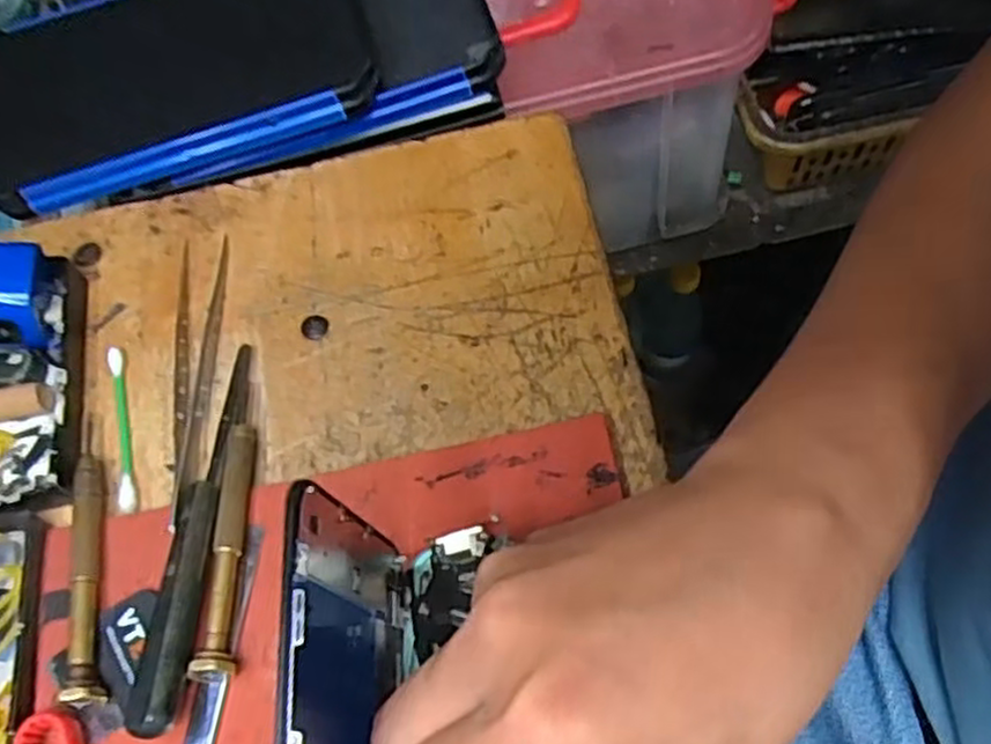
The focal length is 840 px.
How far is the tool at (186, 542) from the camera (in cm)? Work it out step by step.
Edge pixels: (245, 344), (145, 740)
Physical size parallel to the image plane ≈ 13.9 cm
Apparent size = √((245 − 145)² + (740 − 344)²) = 408 px
Distance from the camera = focal length × physical size / apparent size = 840 × 13.9 / 408 = 28.6 cm
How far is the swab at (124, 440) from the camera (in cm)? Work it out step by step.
Edge pixels: (116, 346), (129, 514)
Physical size parallel to the image plane ≈ 6.3 cm
Apparent size = √((129 − 116)² + (514 − 346)²) = 169 px
Distance from the camera = focal length × physical size / apparent size = 840 × 6.3 / 169 = 31.3 cm
